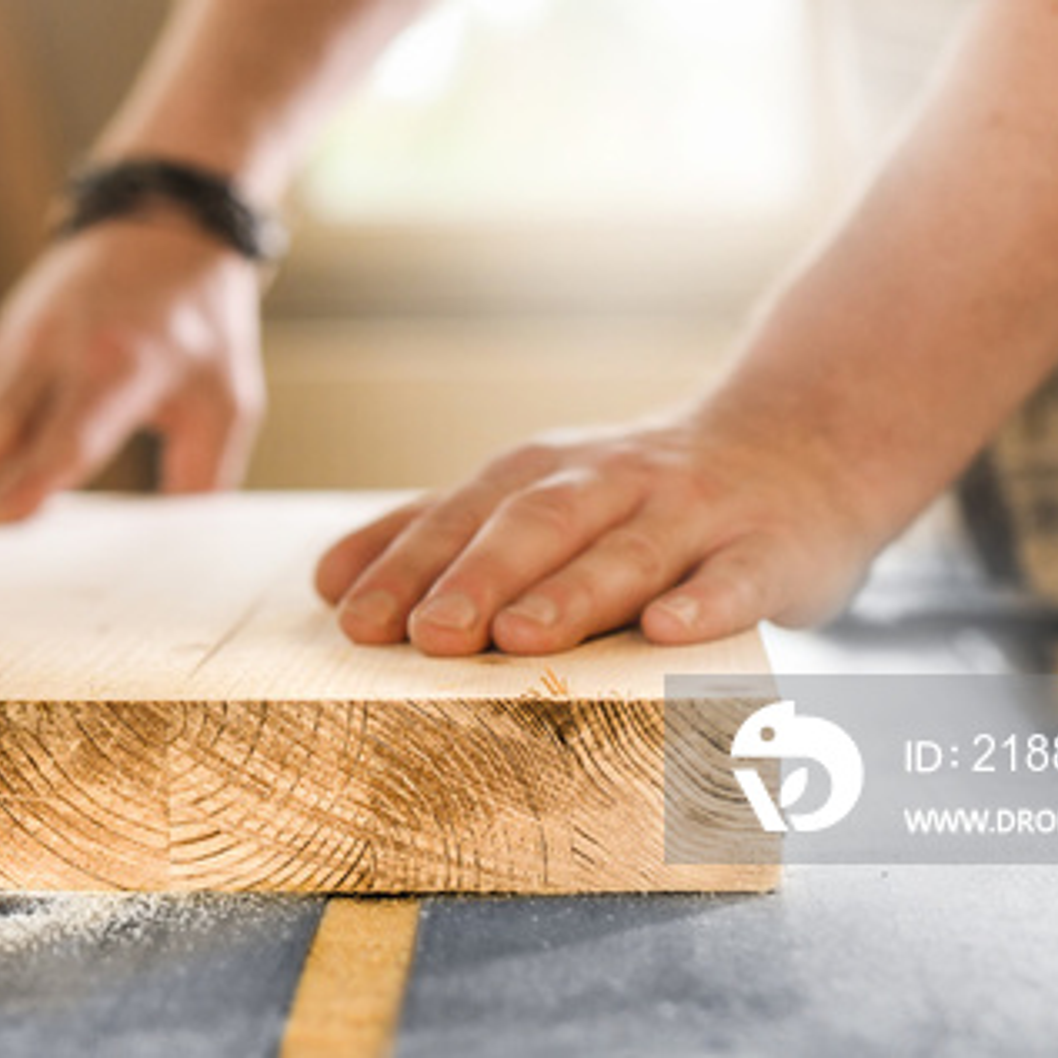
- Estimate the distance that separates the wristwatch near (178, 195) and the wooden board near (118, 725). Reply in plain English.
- I'd say 17.3 inches.
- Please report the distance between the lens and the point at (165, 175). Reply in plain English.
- It's roughly 35.8 inches from the lens.
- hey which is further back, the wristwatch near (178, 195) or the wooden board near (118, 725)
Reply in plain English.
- The wristwatch, it's more distant.
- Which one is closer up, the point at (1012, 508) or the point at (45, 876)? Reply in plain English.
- It's the point at (45, 876).
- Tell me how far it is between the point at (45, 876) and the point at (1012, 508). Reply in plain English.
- 18.3 inches
